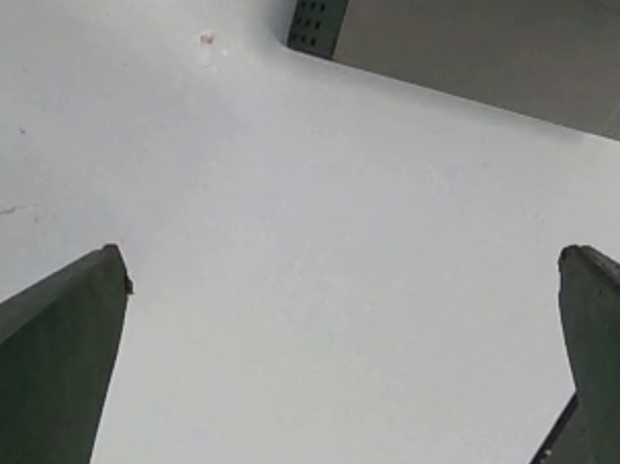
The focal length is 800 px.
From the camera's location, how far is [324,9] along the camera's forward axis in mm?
216

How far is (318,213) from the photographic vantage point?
253 millimetres

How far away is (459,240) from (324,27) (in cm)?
11.4

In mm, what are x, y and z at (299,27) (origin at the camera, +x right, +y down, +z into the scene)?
(-3, -59, 224)

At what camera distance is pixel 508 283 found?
31.8 cm

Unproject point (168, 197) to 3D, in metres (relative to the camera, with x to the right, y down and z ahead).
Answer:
(-0.039, -0.010, 0.222)

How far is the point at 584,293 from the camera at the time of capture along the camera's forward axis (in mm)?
133

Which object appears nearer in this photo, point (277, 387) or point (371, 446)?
point (277, 387)

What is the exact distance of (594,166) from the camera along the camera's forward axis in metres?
0.33

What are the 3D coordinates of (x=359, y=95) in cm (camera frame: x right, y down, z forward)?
(1.6, -4.5, 25.0)

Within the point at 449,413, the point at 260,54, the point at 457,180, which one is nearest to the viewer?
the point at 260,54

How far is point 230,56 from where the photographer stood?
0.726 feet

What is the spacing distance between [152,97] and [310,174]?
2.30 inches

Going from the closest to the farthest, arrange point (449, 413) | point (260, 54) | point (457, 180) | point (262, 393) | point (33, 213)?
point (33, 213) < point (260, 54) < point (262, 393) < point (457, 180) < point (449, 413)

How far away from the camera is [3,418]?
0.332 ft

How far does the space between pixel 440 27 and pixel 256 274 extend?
0.307ft

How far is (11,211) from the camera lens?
19.9cm

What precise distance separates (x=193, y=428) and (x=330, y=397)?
0.05 meters

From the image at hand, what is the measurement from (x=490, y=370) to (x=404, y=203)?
93 mm

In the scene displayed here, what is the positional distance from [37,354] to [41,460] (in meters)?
0.01

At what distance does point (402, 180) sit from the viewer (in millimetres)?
270

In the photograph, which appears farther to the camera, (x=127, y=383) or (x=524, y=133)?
(x=524, y=133)

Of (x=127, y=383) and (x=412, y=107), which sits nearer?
(x=127, y=383)
